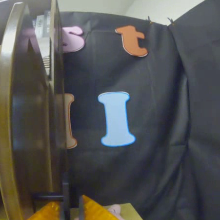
Of the spot at x=45, y=18 and the spot at x=80, y=57, the camera is closer to the spot at x=45, y=18.
The photo places the spot at x=108, y=27 at a depth of 95 centimetres.
The direct distance between the spot at x=110, y=185 and the spot at x=80, y=57 works out to 81 centimetres.
The depth of the spot at x=110, y=185 is 73 centimetres.
The distance between the camera and the spot at x=154, y=179 comes out to 80 centimetres.
